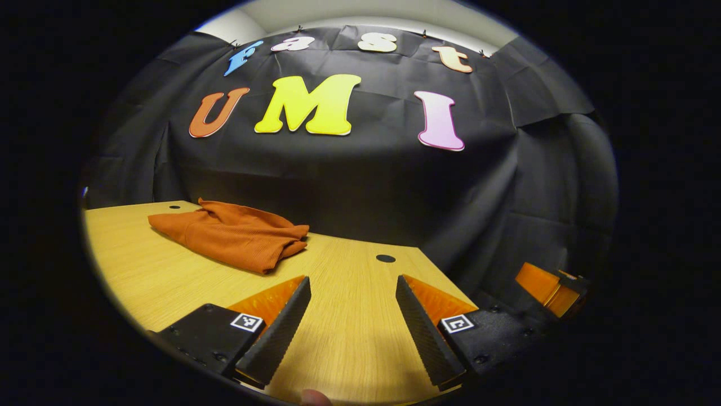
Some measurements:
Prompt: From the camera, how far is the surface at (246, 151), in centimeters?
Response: 53.0 cm

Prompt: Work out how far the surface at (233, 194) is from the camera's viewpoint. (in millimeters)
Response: 567 mm

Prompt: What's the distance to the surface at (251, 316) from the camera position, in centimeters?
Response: 6.5 cm

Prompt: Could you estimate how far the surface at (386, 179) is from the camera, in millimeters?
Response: 548 mm

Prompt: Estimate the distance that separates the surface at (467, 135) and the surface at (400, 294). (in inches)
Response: 25.6 in

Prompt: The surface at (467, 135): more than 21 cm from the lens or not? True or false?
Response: true

